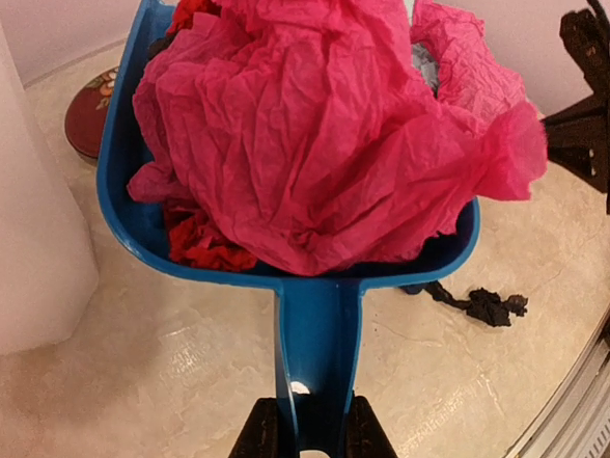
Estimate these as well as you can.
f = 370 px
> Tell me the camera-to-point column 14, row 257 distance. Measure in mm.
164mm
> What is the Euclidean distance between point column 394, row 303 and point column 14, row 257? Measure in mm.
314mm
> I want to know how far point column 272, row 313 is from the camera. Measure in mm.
321mm
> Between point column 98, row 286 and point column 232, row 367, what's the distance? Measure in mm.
148mm
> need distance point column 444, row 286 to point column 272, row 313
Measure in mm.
178mm
